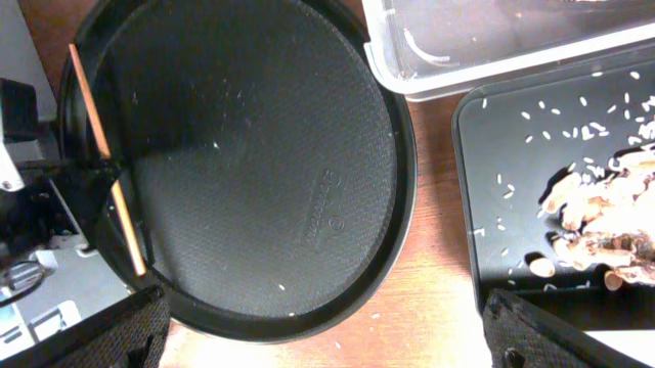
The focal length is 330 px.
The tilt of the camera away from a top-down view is 21°.
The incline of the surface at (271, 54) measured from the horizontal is 0°.
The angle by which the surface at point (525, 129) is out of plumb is 89°.
